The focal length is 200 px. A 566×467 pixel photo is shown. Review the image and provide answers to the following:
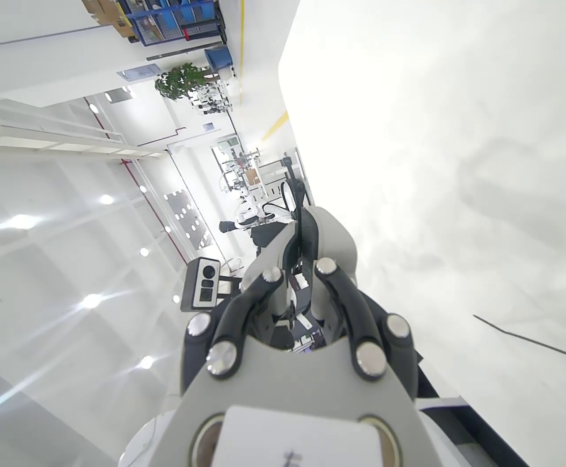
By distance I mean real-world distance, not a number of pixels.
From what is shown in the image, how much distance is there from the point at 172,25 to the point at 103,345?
232.62 inches

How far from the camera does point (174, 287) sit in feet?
18.17

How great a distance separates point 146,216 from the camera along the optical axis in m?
5.73

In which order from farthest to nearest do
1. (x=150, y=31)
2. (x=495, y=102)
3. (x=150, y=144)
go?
(x=150, y=144), (x=150, y=31), (x=495, y=102)

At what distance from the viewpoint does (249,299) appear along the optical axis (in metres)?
0.08

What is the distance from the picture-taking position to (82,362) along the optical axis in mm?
3222

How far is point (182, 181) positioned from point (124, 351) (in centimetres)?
457.3

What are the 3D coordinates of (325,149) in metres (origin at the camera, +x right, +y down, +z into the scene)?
(0.050, -0.138, 0.392)

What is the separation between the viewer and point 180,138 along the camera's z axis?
20.204 ft

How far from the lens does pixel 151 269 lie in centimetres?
509.5

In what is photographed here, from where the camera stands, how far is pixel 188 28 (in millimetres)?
3674

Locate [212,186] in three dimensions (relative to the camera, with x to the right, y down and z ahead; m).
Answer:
(-2.918, -1.047, 6.513)

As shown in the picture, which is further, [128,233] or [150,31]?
[128,233]

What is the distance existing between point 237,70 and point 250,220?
11.578 feet

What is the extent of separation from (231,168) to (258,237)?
21.565 ft

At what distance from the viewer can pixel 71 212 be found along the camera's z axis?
13.099 feet

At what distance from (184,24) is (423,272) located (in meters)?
5.42

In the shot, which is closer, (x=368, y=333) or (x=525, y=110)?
(x=368, y=333)

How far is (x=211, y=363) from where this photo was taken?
56 mm

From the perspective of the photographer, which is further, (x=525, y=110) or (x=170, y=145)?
(x=170, y=145)

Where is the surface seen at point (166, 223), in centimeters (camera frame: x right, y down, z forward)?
(-423.0, 16.2, 621.9)

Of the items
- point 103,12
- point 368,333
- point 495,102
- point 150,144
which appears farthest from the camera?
point 150,144

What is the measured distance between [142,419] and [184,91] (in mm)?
6812
